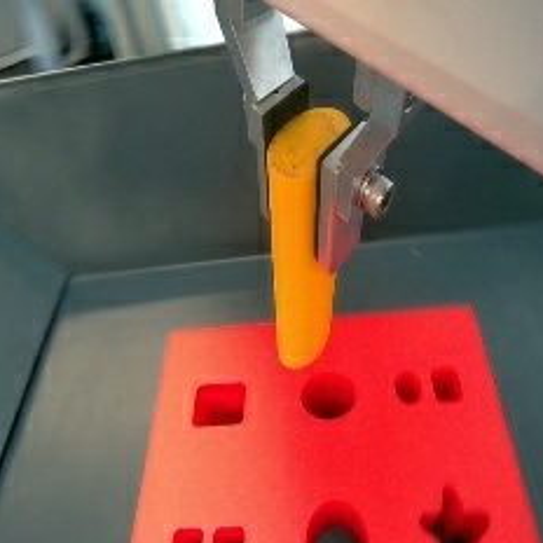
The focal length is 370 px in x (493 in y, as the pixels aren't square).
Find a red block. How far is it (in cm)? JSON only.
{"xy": [394, 450], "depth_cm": 22.5}
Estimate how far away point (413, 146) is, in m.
0.328
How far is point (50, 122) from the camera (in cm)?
31.7
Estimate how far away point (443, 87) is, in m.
0.069
